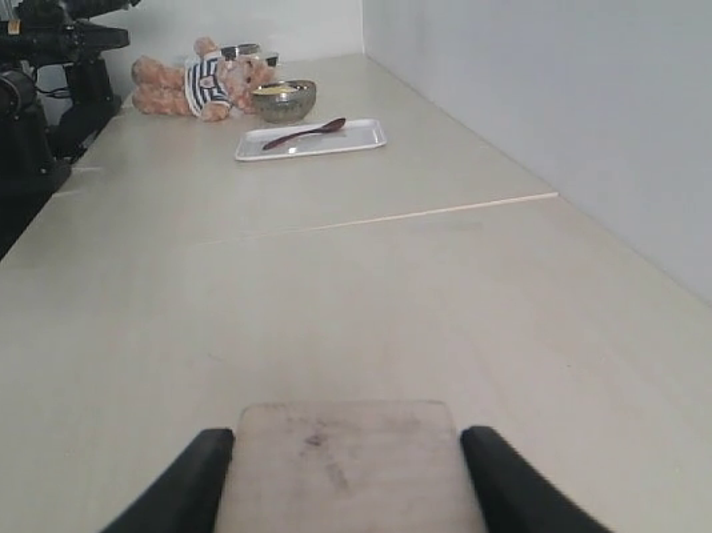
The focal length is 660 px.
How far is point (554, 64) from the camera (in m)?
0.82
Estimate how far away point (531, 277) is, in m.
0.67
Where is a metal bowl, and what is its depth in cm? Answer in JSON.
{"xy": [286, 99], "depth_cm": 138.4}
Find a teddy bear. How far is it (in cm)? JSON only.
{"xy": [202, 83], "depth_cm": 152.2}
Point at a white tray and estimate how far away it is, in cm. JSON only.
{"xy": [312, 137], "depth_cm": 122.4}
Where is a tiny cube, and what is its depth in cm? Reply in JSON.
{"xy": [348, 493], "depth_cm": 9.4}
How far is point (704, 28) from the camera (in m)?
0.55
